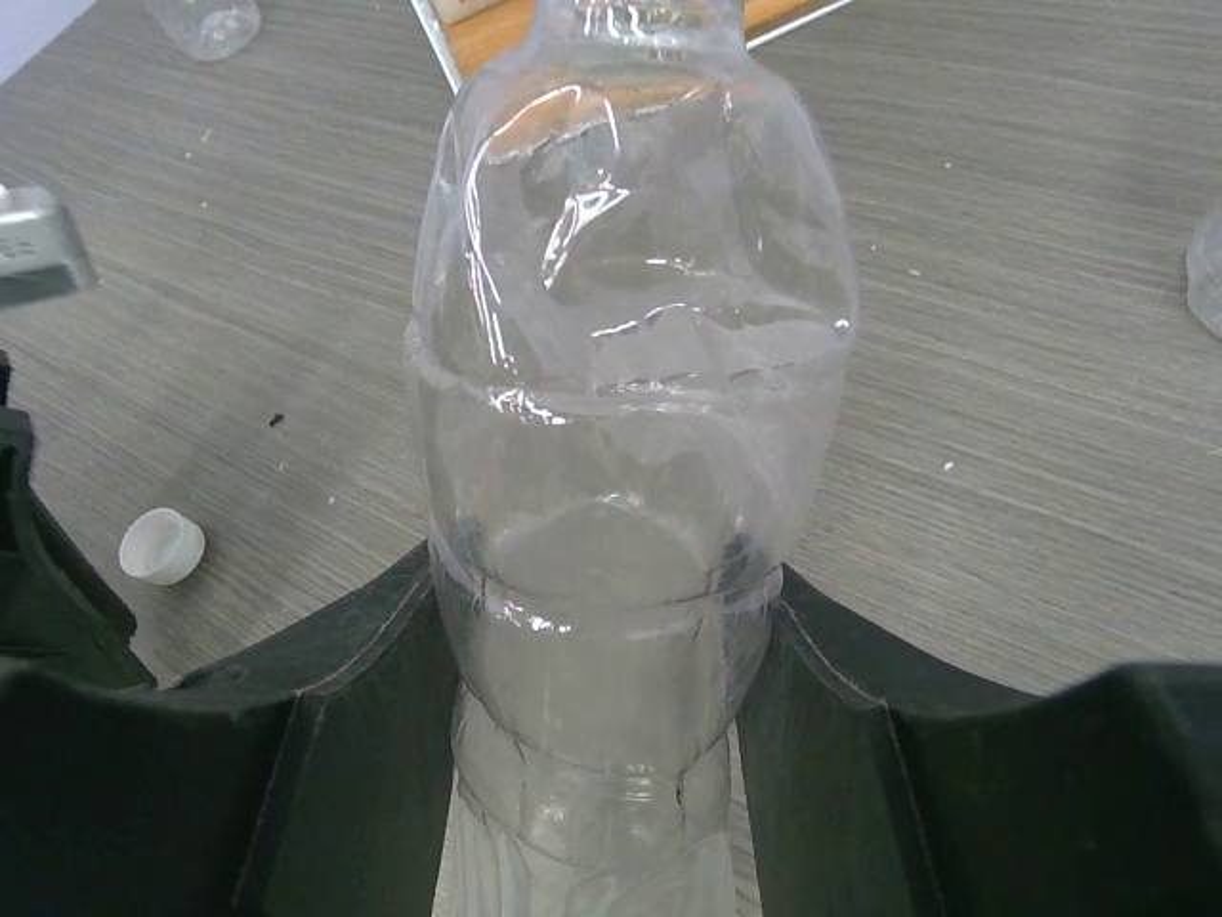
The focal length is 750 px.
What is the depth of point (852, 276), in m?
0.315
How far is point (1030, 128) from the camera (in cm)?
33.5
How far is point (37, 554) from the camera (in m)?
0.220
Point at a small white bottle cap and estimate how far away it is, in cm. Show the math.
Position in the image: (163, 543)
Edges: (131, 529), (193, 570)
Size in pixels = sqrt((193 - 131)**2 + (570 - 529)**2) = 74 px
Physical size ~ 3.3 cm
Distance = focal length * physical size / size in pixels = 750 * 3.3 / 74 = 33.4 cm
